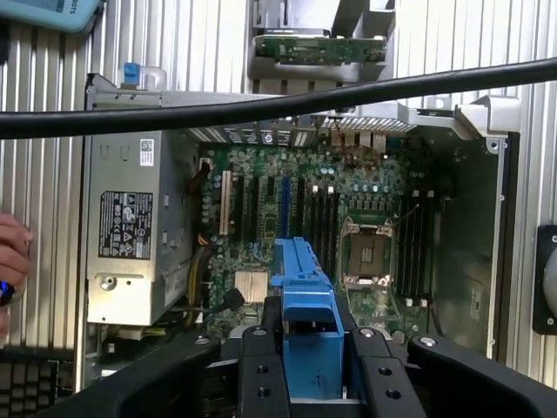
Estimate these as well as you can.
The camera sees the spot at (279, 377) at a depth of 8.3cm.
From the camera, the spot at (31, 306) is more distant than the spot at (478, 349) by 14.7cm.
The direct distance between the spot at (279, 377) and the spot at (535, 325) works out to 57.7cm.
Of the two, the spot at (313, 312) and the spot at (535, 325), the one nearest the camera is the spot at (313, 312).
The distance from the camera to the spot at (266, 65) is 46.6cm.
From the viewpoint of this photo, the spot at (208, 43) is 48.7cm away.
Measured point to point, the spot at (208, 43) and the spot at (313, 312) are 47.7cm apart.
